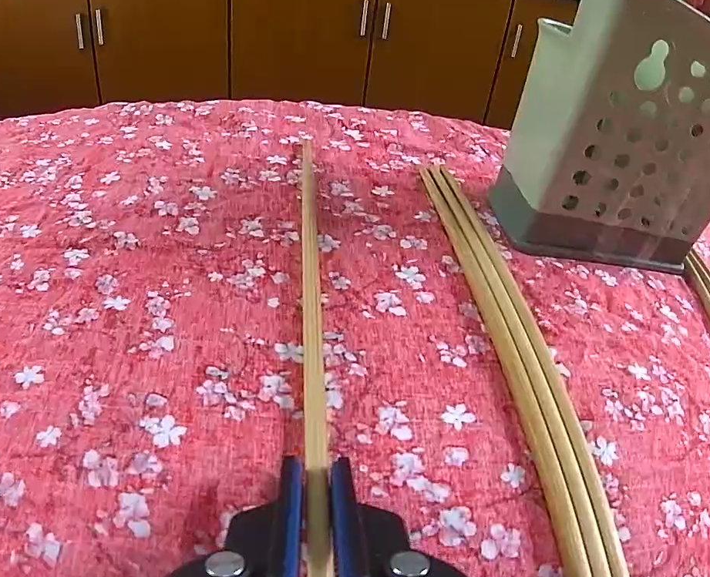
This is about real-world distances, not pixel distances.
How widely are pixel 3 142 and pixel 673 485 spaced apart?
0.42 m

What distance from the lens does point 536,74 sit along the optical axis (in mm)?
194

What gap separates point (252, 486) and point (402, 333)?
7.7cm

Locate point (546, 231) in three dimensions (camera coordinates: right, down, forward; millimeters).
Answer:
(92, -30, 215)

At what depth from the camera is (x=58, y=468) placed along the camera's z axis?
0.11m

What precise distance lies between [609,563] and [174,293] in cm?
17.5

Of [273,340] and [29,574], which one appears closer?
[29,574]

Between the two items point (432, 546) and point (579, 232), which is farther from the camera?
point (579, 232)

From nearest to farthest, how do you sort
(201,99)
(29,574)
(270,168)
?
(29,574), (270,168), (201,99)

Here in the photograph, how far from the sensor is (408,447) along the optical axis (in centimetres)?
13.5

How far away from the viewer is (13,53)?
96.3 cm

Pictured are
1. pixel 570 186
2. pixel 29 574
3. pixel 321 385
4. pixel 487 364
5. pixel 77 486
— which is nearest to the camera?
pixel 29 574

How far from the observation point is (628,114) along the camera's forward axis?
0.17 meters

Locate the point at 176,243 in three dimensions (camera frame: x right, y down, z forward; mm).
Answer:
(-74, -20, 190)

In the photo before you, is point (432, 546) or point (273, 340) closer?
point (432, 546)

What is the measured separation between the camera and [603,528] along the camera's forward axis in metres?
0.12

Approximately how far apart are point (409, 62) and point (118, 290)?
1259 mm

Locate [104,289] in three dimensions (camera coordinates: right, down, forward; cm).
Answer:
(-9.7, -0.2, 16.6)

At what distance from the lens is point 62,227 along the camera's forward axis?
0.19m

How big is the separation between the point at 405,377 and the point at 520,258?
0.10 m

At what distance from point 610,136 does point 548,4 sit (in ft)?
4.20

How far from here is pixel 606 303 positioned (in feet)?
0.67

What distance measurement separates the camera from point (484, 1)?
3.620ft
